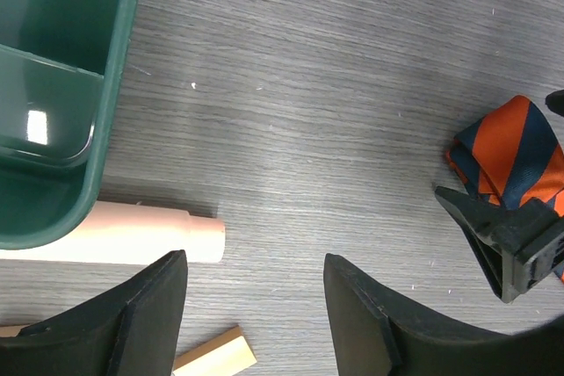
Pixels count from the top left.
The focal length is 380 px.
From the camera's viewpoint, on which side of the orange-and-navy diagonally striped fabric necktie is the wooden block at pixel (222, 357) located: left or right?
Left

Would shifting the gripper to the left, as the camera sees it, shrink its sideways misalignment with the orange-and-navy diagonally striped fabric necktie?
No

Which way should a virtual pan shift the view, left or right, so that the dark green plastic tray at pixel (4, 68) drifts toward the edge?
Right

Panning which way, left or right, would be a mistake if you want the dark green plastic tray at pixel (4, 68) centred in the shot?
Right

